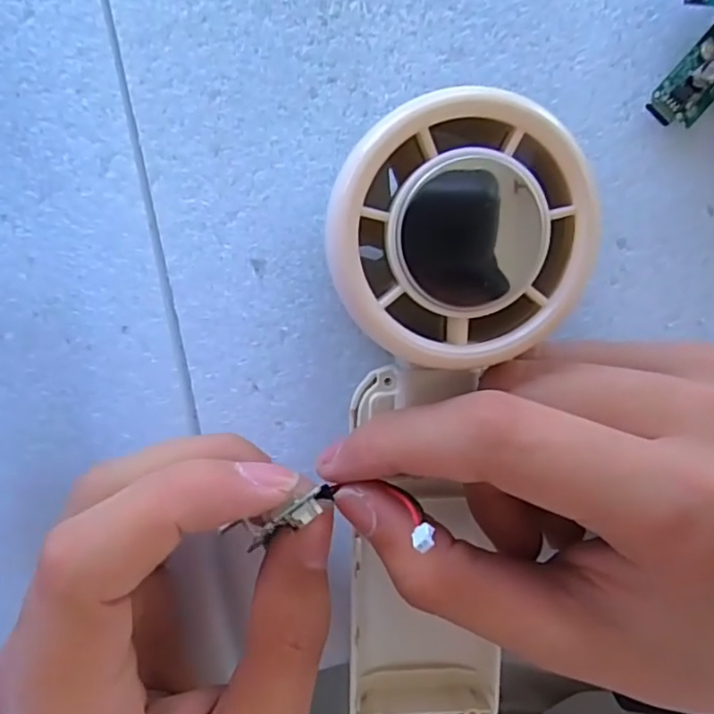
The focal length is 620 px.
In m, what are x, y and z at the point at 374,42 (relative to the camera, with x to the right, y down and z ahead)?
(0.005, -0.087, 0.182)

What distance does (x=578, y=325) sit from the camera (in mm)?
185

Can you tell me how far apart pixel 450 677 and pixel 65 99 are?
7.97 inches

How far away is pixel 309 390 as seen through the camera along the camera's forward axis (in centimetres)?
18.0

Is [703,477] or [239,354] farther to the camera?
[239,354]

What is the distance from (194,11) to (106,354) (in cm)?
9.8

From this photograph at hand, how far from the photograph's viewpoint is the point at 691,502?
11.2 cm

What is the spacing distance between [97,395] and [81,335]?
18 mm

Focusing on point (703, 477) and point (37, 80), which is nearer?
point (703, 477)

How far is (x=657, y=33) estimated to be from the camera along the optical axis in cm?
18.5

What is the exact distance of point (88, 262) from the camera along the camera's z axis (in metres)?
0.177

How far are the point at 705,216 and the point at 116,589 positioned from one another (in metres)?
0.183

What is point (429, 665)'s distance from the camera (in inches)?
7.39

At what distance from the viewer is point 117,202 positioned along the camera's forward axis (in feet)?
0.581

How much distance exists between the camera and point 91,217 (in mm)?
177

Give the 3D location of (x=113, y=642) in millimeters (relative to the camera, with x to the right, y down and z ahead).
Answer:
(-47, 55, 115)

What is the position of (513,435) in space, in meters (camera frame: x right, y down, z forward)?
(0.030, 0.016, 0.122)

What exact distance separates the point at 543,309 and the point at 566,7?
0.334 ft

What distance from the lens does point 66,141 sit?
0.578 ft

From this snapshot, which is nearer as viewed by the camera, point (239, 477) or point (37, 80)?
point (239, 477)

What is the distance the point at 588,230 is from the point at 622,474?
4.9cm
